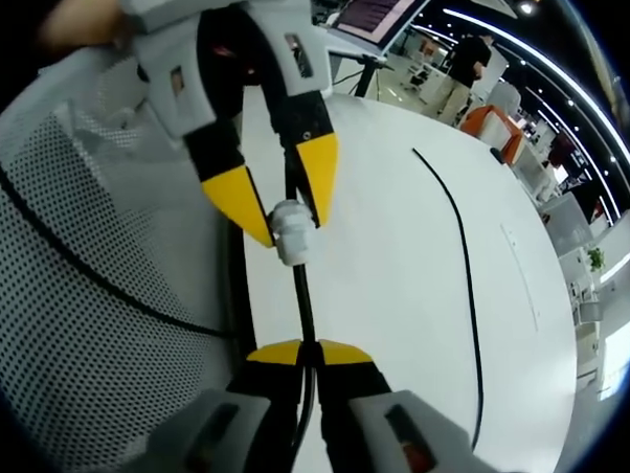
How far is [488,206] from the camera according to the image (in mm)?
425

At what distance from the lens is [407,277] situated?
256mm

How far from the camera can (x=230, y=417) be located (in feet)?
0.139

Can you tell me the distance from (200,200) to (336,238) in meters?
0.170

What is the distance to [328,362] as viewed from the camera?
0.274ft

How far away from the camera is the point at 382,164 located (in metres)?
0.367

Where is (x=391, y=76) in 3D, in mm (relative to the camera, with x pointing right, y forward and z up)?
(1664, 3653, 3486)

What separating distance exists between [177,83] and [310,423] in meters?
0.258

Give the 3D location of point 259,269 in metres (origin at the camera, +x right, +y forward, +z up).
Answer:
(-0.057, 0.218, -0.033)

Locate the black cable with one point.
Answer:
(300, 305)

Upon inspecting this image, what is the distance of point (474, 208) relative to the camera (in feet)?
1.293

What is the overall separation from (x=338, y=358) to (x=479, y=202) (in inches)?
20.75

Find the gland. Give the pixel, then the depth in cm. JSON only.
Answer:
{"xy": [290, 233], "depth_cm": 10.5}

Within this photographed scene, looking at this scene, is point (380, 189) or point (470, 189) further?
point (470, 189)

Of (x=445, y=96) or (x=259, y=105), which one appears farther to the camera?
(x=445, y=96)

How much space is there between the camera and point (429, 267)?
0.898 feet

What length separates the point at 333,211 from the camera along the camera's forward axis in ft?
0.919

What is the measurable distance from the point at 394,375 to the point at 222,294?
0.198 m

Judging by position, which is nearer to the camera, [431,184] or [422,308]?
[422,308]
